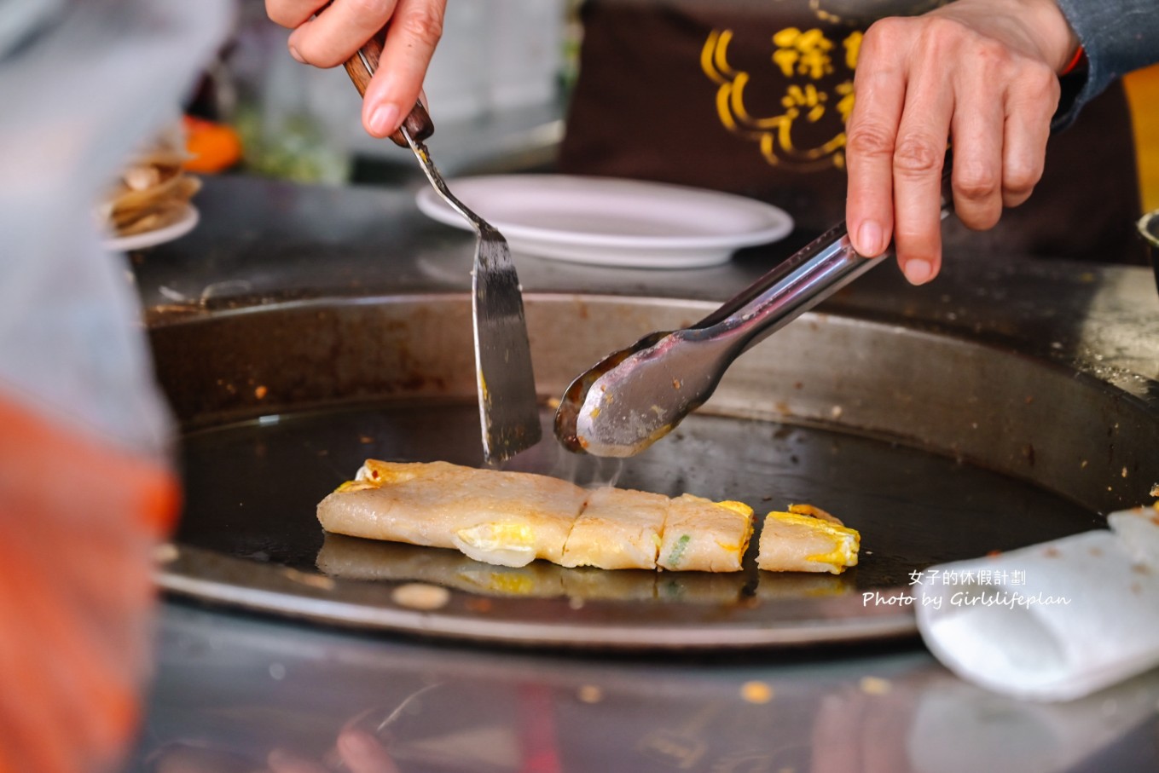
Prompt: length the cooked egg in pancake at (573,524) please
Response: approx. 218 millimeters

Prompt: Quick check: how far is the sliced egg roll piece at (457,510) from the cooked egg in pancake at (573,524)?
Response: approx. 48 millimeters

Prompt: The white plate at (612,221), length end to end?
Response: approx. 207 millimeters

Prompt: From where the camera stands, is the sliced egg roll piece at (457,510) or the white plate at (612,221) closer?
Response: the sliced egg roll piece

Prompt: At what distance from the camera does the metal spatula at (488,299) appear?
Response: approx. 697 millimeters

